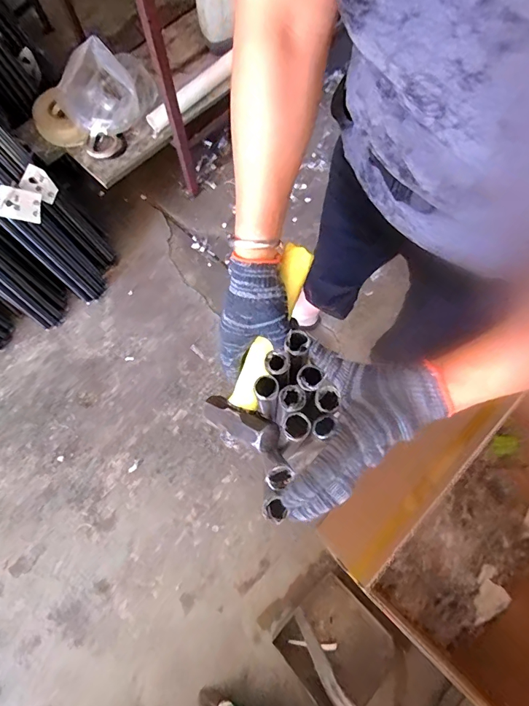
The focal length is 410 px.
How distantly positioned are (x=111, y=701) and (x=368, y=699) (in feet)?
2.071

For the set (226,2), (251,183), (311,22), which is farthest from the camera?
(226,2)

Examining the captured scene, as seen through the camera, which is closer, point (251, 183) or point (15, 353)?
point (251, 183)

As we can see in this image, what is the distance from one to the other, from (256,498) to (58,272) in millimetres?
879

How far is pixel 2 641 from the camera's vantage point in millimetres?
1030

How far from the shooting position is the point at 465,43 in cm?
20.4

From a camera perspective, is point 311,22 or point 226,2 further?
point 226,2

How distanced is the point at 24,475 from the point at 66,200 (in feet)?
2.594

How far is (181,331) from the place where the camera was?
127.2 cm

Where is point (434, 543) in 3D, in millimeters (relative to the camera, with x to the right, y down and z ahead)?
(387, 434, 923)

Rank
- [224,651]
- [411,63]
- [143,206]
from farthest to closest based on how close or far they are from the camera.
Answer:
[143,206] > [224,651] > [411,63]

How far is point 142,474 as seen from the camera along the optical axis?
3.774 feet

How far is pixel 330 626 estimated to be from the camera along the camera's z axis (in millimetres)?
1018

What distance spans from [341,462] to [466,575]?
0.844 m

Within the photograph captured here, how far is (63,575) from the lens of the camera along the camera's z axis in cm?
106.9

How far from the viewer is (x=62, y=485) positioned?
113.9 cm

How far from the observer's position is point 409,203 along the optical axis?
1.254ft

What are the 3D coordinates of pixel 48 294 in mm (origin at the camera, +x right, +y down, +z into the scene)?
(-646, -175, 1213)

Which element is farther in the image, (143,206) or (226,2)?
(143,206)

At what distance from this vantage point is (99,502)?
1.132 meters

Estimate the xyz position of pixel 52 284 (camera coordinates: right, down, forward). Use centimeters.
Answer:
(-63.2, -20.3, 121.0)

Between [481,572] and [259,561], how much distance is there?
0.537 meters

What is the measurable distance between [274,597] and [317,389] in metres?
0.912
